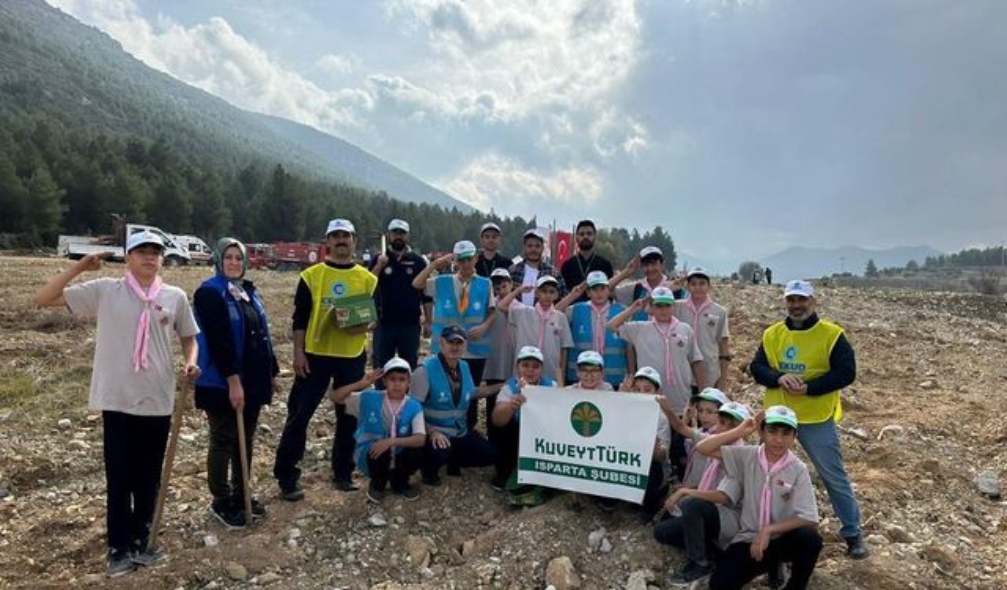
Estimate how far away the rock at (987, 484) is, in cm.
830.9
